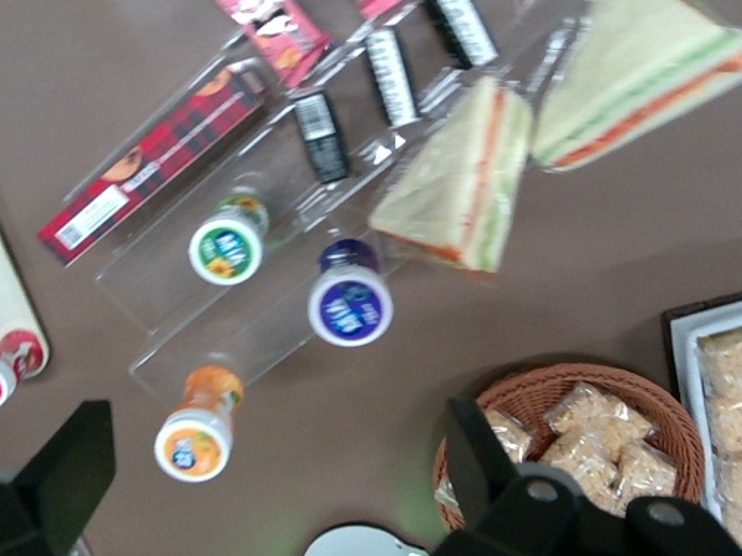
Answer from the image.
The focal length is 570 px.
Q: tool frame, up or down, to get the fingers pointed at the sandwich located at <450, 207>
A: Up
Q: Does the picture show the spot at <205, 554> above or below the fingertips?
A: Below
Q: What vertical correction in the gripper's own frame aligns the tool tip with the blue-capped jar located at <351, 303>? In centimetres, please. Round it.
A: Down by 4 cm
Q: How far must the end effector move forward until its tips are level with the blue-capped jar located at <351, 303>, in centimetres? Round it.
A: 23 cm
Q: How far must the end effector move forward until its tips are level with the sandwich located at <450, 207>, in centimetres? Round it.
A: 21 cm
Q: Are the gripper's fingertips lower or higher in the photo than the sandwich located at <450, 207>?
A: Lower
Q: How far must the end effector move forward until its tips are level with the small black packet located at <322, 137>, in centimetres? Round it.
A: 30 cm
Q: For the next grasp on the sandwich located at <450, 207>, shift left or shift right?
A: Right
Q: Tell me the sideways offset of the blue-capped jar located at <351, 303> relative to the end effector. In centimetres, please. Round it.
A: Right by 3 cm
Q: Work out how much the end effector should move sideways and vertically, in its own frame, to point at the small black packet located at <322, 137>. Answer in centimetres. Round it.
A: Right by 1 cm, up by 7 cm
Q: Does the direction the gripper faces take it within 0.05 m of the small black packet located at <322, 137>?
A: Nope
